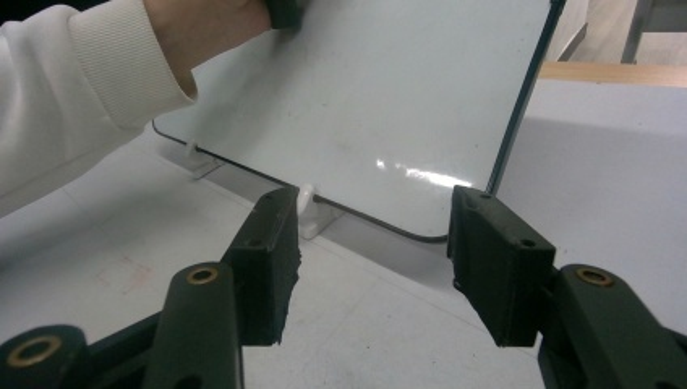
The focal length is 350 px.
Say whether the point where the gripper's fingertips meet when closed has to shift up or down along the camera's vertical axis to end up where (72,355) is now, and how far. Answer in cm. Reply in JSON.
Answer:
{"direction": "down", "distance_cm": 1.7}

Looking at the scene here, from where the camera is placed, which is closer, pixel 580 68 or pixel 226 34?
pixel 226 34

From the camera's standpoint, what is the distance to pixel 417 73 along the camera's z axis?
0.216m

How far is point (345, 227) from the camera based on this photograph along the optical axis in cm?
25.7

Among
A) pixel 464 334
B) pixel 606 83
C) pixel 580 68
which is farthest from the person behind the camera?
pixel 580 68

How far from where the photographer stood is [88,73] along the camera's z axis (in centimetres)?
24.0

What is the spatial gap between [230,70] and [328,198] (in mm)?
188

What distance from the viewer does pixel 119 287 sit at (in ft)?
0.849

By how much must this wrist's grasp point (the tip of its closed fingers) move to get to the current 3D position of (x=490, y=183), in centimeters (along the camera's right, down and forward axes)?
(6.6, -1.2, 6.7)

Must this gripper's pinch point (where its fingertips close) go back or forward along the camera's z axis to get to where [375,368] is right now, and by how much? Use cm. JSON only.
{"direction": "forward", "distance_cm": 6.2}

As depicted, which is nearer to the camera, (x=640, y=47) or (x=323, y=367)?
(x=323, y=367)

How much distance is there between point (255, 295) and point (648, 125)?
1.102 ft

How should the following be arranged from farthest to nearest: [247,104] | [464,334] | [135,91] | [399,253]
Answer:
[247,104]
[135,91]
[399,253]
[464,334]

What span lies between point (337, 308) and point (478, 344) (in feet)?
0.255

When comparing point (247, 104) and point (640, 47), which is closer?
point (247, 104)

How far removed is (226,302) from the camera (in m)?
0.061

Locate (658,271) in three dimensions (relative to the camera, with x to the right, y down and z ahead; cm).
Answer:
(16.6, 4.1, 18.4)

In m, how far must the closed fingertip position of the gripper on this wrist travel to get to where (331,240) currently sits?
0.142

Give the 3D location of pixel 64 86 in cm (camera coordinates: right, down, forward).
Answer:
(-19.1, -7.4, 23.9)

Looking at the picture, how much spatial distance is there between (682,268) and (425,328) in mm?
137

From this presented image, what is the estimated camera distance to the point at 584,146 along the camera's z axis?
273 millimetres

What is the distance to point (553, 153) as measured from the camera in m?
0.276

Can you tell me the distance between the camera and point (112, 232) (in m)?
0.316

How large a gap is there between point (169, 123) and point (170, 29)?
0.550 ft

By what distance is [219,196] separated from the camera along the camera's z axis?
1.069 ft

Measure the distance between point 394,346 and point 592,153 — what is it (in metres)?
0.213

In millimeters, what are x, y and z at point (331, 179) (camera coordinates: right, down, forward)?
(-8, -10, 239)
